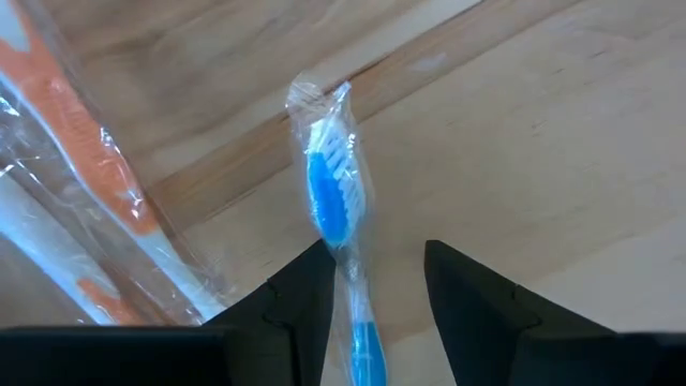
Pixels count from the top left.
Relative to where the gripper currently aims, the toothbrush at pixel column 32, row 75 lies 84 mm to the left and 54 mm up.
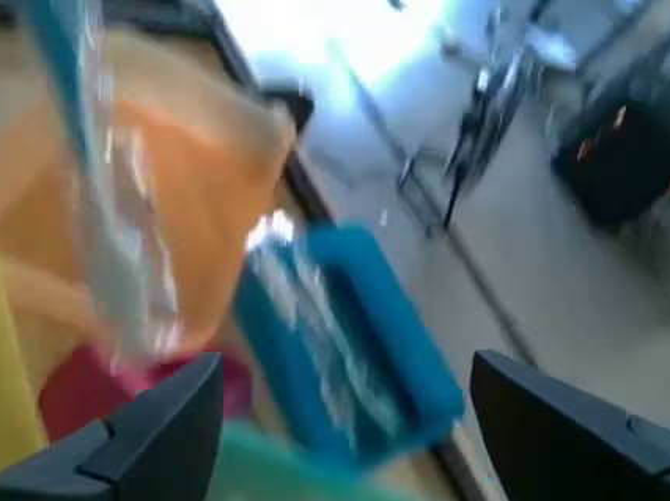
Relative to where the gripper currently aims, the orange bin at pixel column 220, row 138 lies 98 mm to the left and 11 mm up.
